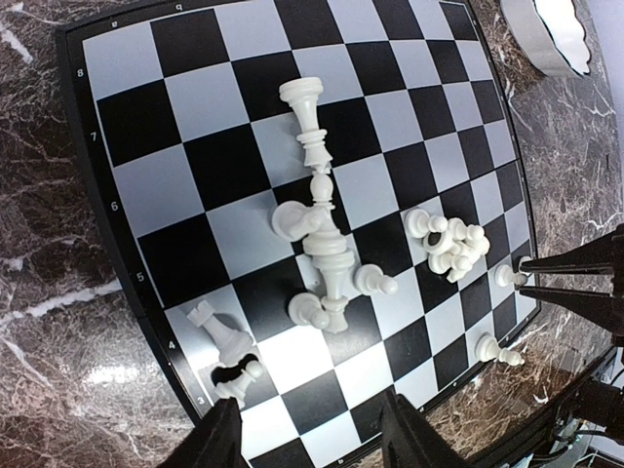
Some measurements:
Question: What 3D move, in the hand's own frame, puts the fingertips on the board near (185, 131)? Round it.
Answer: 5 cm left, then 7 cm up, then 8 cm forward

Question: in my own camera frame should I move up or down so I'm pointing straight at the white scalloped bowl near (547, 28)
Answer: up

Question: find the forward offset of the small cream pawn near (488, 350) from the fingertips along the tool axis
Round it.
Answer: ~9 cm

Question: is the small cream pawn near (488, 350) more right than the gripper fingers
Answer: yes

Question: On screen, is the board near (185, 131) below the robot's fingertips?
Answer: no

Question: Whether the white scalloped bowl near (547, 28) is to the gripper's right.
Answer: yes

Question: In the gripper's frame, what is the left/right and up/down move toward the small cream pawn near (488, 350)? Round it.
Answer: 13 cm right, then 7 cm down

